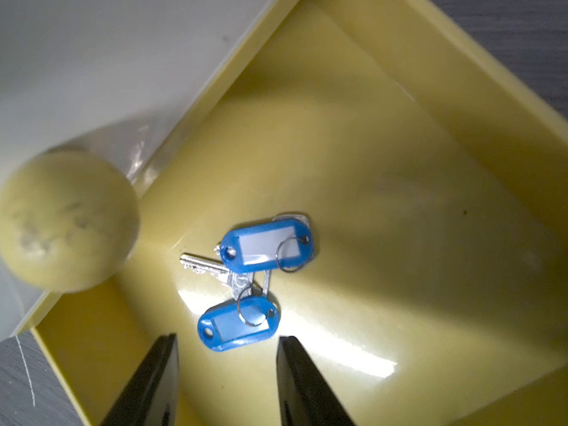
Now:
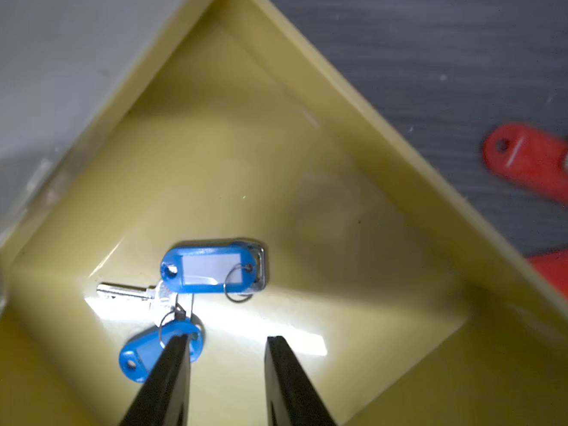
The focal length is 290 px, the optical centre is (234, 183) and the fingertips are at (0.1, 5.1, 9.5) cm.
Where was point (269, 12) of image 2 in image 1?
out of view
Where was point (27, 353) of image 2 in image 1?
[121, 310]
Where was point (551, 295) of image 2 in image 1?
out of view
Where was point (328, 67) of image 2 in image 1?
[462, 36]
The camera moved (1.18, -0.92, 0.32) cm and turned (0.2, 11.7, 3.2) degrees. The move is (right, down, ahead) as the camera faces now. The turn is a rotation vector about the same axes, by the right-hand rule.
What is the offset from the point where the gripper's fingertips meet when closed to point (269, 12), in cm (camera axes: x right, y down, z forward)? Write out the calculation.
Match in image 1: out of view, so can't triangulate
Depth ~ 7.8 cm
Right of the camera ~ 1.0 cm
Down from the camera ~ -4.3 cm
From the fingertips = (right, down, depth) - fingertips = (1.0, -4.3, 7.8) - (0.1, 5.1, 9.5) = (0.9, -9.4, -1.7) cm
Is that point where the fingertips would close? no
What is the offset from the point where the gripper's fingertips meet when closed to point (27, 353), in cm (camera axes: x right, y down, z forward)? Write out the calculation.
Match in image 1: (121, 310)
Lens distortion: small
Corrected for the turn = (121, 310) rotated by (-0.2, -11.7, -3.2) degrees = (54, 334)
Parallax in x = 54 - 27 = 27 px
Pixels from centre = 54 - 234 = -180 px
Depth = (focal length * move right - pixels from centre * move ahead) / parallax = (290 * 1.18 - (-180) * 0.32) / 27 = (342.2 - (-57.6)) / 27 = 399.8 / 27 = 14.8 cm
Right of the camera ~ -10.6 cm
Down from the camera ~ 8.1 cm
From the fingertips = (right, down, depth) - fingertips = (-10.6, 8.1, 14.8) - (0.1, 5.1, 9.5) = (-10.7, 3.0, 5.3) cm
Is that point where the fingertips would close? no
